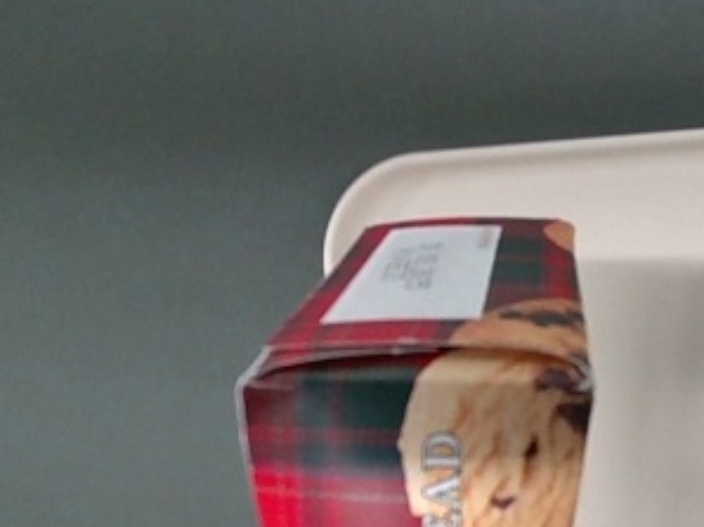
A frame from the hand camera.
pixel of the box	(424, 518)
